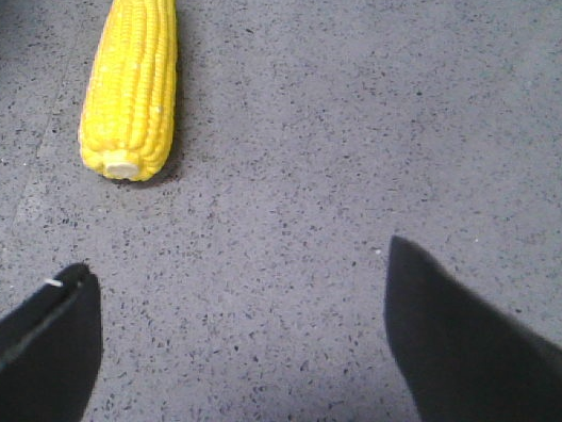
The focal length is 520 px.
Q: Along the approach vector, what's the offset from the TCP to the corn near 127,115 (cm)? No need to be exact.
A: About 17 cm.
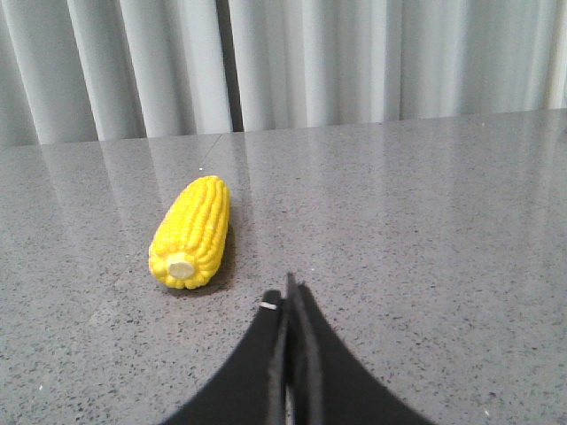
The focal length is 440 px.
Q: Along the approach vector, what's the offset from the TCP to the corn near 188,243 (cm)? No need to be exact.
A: About 17 cm.
